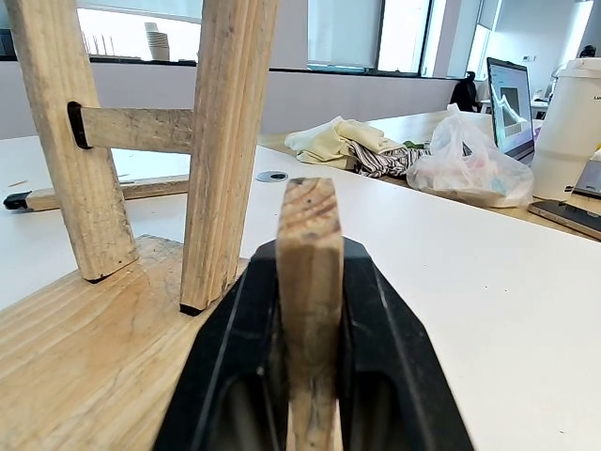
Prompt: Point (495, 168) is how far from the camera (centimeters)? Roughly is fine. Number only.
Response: 43

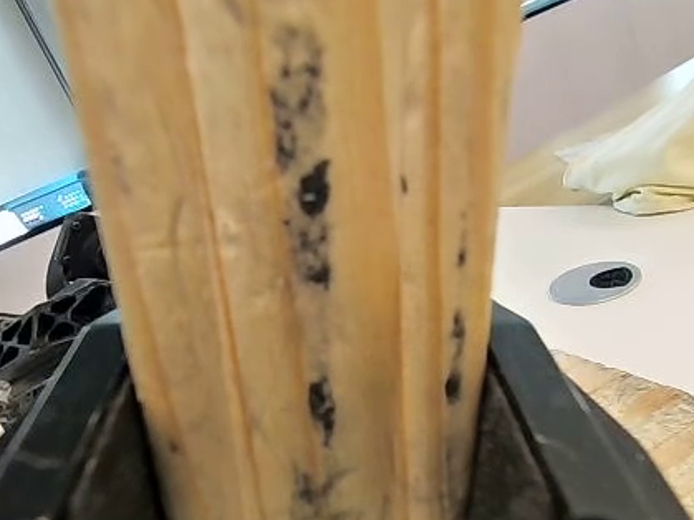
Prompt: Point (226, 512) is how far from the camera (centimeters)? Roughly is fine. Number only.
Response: 6

